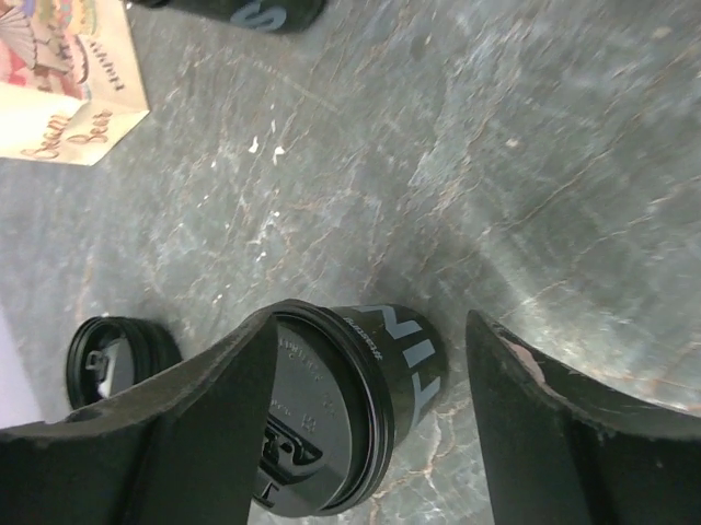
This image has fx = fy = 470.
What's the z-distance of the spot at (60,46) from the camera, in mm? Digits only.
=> 366
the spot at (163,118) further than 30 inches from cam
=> No.
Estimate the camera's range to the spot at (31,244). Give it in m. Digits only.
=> 0.580
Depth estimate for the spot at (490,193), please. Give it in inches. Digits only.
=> 9.3
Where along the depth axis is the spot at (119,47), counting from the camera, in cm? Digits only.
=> 40.7
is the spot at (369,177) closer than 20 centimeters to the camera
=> No.
